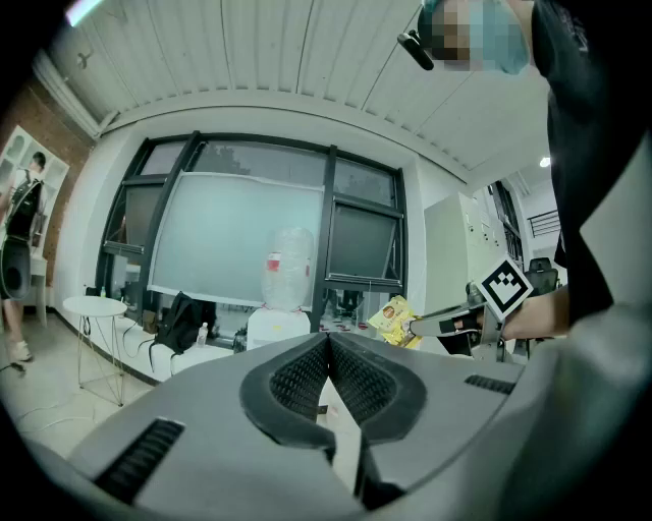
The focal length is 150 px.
Give me the range from the camera to the spot at pixel [327, 300]. (Unit: meters) Leave out the unit. 1.57
Depth reading at the spot at pixel [308, 158]? (Unit: meters) Leave out the unit. 1.69
For this image, determine the depth of the spot at pixel [346, 274]. (Unit: meters) Leave out the unit. 1.57
Depth of the spot at pixel [188, 316] from the viewer? (Unit: meters) Leave out the unit. 1.00
Is the spot at pixel [429, 274] in front of the spot at pixel [345, 146], as seen from the camera? Yes.
From this vantage point, how far off is the spot at pixel [195, 325]? (Unit: meters) Leave out the unit. 1.02
